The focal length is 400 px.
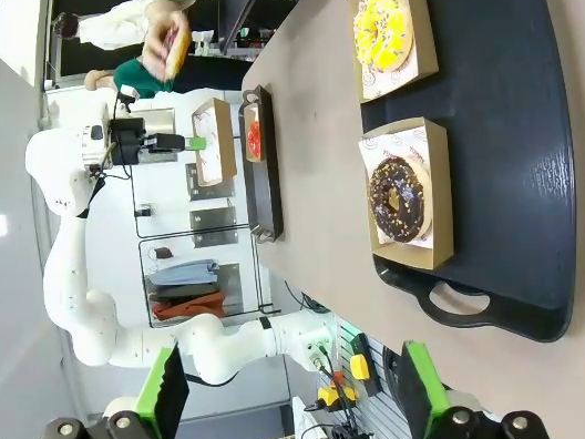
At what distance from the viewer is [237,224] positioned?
4.395 m

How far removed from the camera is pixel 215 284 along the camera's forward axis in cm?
418.9

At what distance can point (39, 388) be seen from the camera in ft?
9.671

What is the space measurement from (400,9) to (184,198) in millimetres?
4074

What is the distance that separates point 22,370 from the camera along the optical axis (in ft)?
8.860

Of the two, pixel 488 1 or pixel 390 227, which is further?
pixel 390 227

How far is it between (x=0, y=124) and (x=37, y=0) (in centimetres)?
152.1

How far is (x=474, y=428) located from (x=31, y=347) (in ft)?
12.984

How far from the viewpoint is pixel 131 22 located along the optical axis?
80.09 inches

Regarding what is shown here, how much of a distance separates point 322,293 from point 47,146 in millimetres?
600

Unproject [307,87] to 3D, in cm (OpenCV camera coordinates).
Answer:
(2.7, -24.0, 70.3)

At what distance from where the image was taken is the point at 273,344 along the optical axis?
1.072 meters

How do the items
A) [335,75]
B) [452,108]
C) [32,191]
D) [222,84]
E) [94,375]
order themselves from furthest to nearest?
[94,375] > [32,191] > [222,84] > [335,75] > [452,108]

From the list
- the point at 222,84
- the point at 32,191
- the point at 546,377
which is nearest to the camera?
the point at 546,377

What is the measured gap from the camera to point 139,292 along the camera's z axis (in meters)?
4.123

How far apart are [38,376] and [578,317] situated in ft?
13.152

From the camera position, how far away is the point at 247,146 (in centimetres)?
107.2

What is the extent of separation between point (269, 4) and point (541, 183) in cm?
265.3

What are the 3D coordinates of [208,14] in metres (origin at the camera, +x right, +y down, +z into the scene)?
(-0.507, -1.264, 2.228)

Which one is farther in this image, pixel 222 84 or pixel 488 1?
pixel 222 84

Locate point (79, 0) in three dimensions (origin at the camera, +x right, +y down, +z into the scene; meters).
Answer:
(-2.337, -2.464, 3.565)

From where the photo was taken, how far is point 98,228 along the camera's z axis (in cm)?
402.0

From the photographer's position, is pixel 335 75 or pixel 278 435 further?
pixel 278 435
